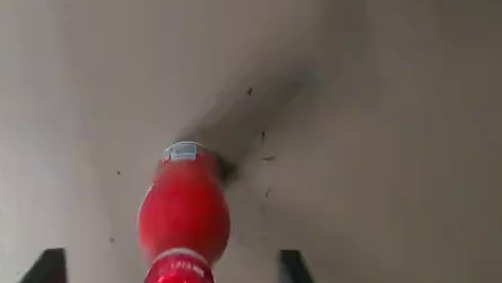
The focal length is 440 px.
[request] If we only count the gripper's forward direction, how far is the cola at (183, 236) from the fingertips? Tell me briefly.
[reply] Roughly 5 cm ahead of the tips.
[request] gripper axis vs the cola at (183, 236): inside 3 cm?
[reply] Yes
